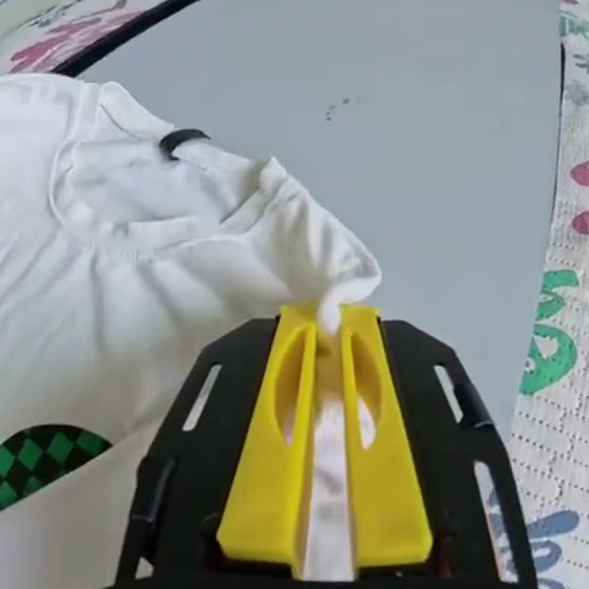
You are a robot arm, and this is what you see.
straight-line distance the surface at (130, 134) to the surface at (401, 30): 371 millimetres
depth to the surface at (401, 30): 450 millimetres
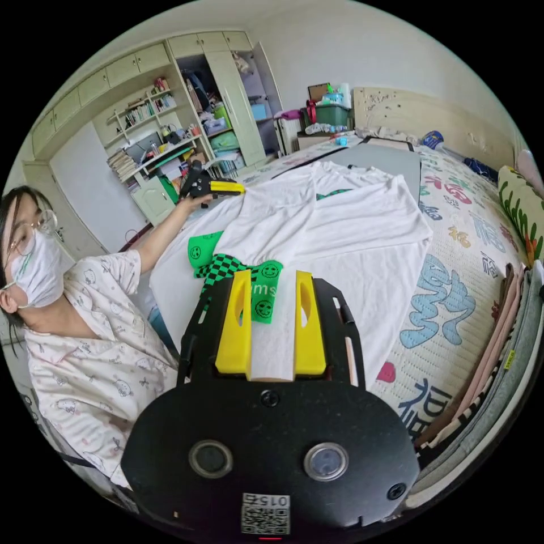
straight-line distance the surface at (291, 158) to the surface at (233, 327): 1152 millimetres
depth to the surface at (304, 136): 1609 millimetres
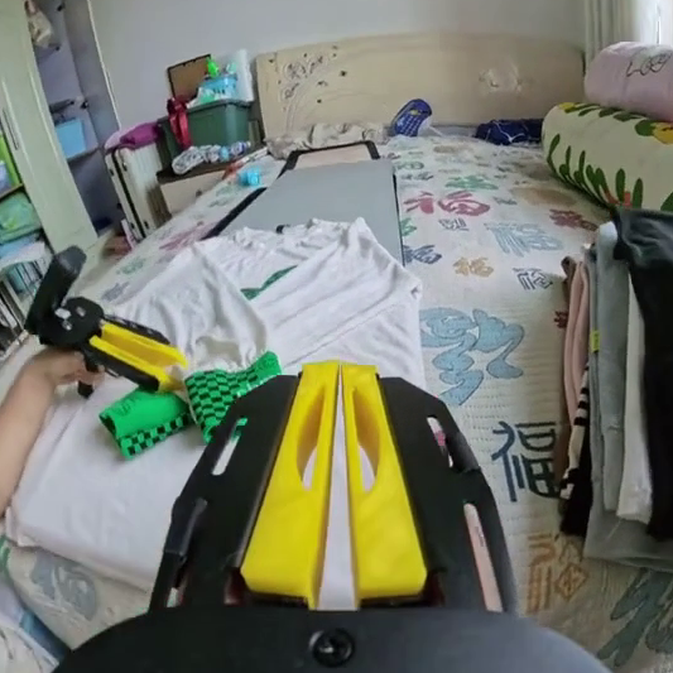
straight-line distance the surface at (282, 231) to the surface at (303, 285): 317 millimetres
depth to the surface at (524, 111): 1995 millimetres
